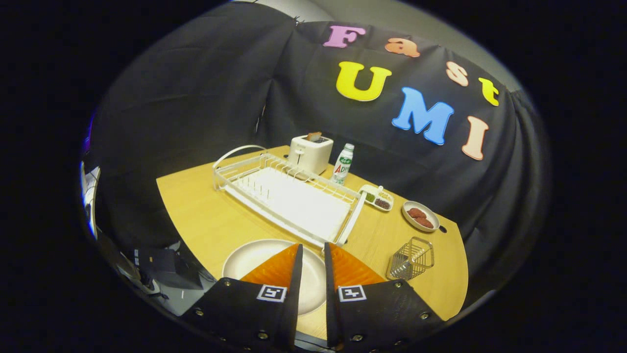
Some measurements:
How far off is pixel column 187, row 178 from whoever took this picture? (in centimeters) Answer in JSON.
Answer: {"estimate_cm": 41.8}
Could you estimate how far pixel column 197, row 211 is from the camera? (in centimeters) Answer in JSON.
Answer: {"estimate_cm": 31.4}
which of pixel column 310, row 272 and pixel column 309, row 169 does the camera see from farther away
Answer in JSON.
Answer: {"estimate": "pixel column 309, row 169"}
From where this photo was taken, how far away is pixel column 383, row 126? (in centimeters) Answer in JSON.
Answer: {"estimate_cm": 79.6}
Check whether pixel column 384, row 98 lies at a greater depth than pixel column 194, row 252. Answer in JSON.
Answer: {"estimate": true}
